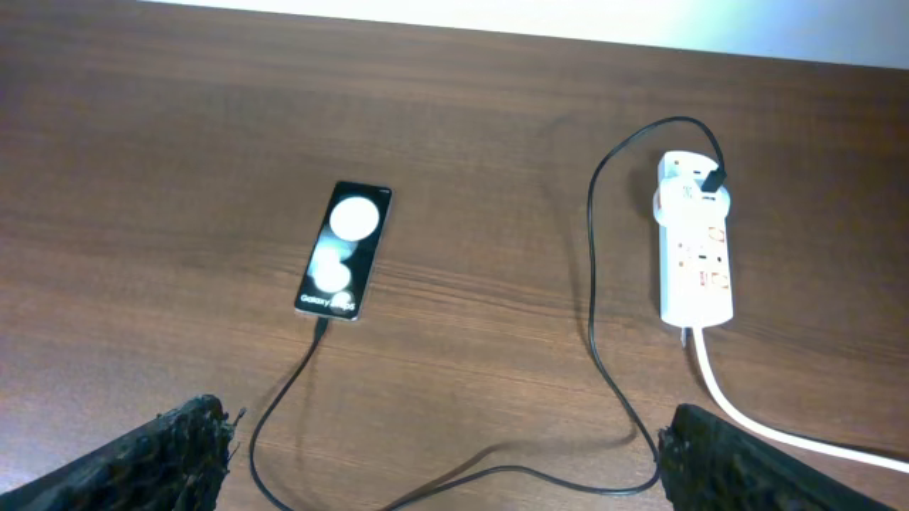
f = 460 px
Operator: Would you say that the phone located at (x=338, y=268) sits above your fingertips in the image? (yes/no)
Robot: yes
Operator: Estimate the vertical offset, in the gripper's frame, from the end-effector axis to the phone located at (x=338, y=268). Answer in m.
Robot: down 0.154m
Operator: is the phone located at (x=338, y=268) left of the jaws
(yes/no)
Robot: yes
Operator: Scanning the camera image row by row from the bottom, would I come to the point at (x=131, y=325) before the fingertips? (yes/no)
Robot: no
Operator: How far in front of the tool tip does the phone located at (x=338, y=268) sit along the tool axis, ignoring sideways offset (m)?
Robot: 0.383m
